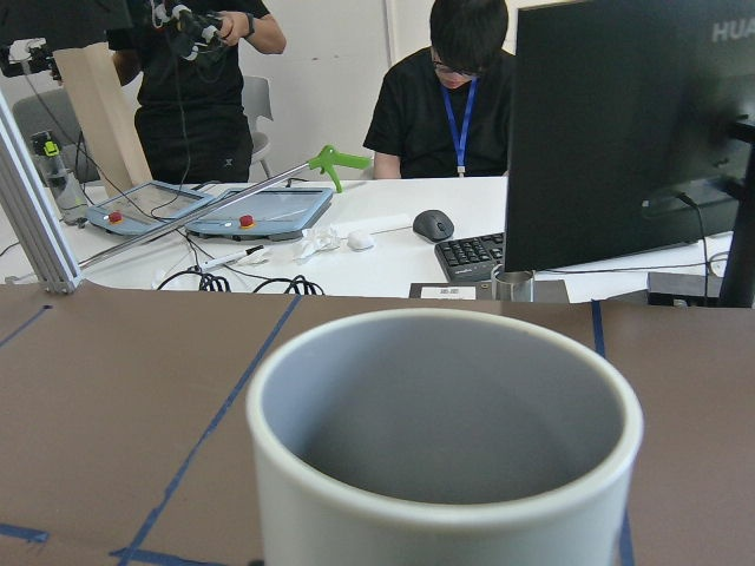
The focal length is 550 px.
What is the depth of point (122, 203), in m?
1.41
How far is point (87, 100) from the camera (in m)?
1.40
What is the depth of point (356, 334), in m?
0.13
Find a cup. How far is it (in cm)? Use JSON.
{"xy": [426, 436], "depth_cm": 14.0}
